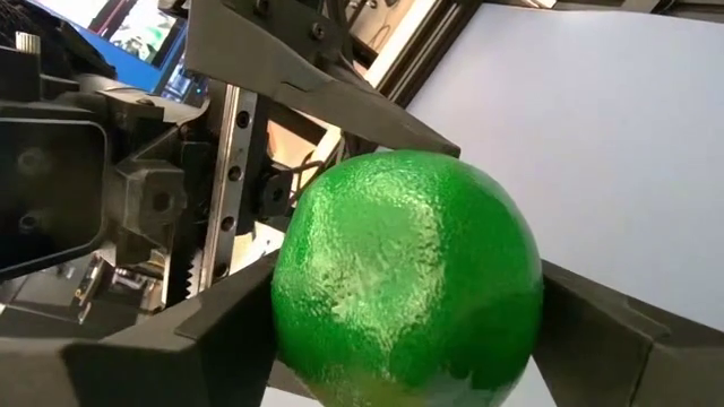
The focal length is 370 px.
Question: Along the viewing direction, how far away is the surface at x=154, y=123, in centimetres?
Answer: 13

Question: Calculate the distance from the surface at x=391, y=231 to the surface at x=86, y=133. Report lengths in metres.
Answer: 0.11

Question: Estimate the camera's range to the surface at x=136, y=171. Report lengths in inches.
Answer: 5

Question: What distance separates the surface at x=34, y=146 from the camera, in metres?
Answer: 0.10

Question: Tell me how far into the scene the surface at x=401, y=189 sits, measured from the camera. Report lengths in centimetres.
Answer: 7

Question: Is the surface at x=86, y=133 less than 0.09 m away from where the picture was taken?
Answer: no

